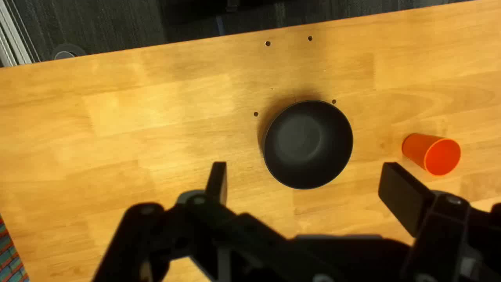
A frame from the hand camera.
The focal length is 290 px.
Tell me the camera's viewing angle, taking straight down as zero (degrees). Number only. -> 17
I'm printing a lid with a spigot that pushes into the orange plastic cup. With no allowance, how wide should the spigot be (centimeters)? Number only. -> 7
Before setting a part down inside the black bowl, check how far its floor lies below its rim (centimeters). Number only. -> 5
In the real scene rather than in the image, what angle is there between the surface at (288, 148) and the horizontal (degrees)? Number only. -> 2
